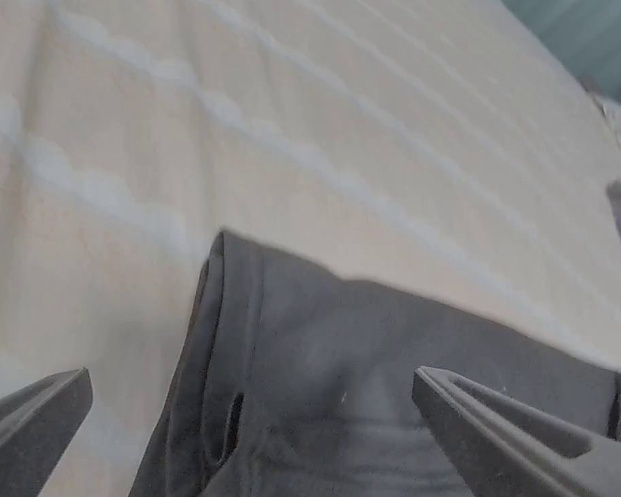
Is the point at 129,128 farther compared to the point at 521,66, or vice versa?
the point at 521,66

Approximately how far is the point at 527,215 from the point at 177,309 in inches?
12.70

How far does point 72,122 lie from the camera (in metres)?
0.12

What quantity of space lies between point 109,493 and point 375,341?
0.398 feet

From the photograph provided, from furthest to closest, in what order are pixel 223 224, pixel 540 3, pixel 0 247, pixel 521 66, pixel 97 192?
1. pixel 540 3
2. pixel 521 66
3. pixel 223 224
4. pixel 97 192
5. pixel 0 247

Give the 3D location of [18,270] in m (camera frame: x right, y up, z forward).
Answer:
(-0.098, -0.010, 0.095)

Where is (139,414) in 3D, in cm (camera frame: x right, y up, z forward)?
(-5.6, -5.8, 10.6)

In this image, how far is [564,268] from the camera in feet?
1.08

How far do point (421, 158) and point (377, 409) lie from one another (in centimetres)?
17.2

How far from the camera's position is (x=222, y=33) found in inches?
7.30

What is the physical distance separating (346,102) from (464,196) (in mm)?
116

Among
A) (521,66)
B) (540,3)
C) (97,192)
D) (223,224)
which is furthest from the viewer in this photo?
(540,3)

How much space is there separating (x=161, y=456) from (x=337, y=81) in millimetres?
233

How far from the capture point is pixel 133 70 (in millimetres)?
144

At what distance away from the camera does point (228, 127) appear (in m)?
0.17

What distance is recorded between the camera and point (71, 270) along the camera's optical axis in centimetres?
10.6

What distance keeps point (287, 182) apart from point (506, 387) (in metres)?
0.18

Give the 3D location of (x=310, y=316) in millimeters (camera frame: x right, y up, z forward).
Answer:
(0, -29, 151)

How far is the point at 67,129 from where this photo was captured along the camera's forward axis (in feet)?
0.39

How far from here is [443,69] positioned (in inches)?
13.30

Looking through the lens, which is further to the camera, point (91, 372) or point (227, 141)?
point (227, 141)

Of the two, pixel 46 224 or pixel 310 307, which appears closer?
pixel 46 224

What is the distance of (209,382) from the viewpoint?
0.12 m
